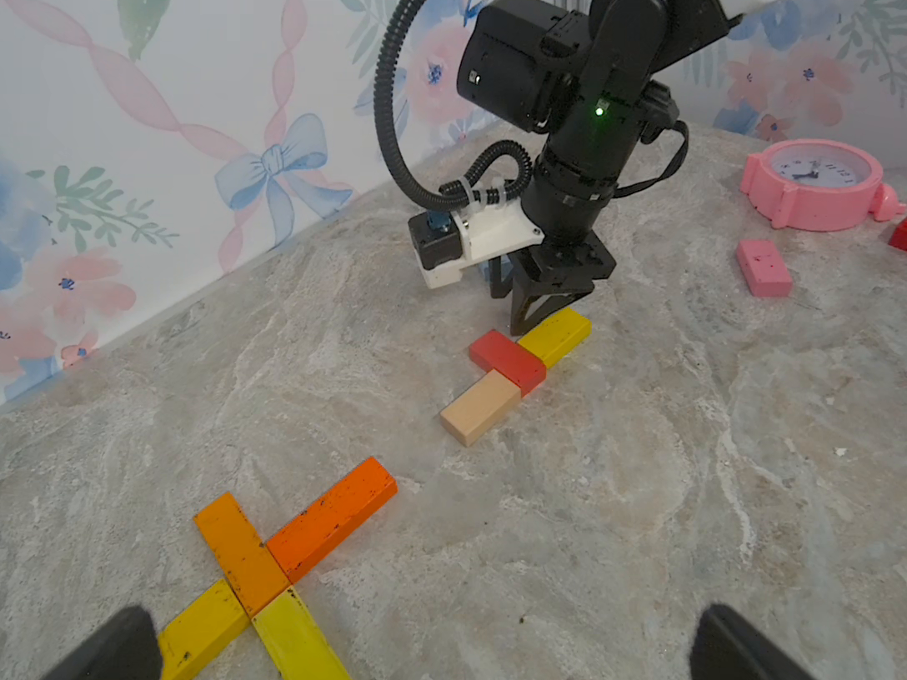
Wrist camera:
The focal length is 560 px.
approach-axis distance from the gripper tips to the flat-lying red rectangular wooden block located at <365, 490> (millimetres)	228
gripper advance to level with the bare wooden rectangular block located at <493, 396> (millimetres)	293
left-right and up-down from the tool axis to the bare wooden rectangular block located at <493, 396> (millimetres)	right by 49 and down by 164
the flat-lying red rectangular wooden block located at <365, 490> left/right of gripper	left
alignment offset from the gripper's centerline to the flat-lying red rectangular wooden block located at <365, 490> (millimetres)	left by 44 and down by 190
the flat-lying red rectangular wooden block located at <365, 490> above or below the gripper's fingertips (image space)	above
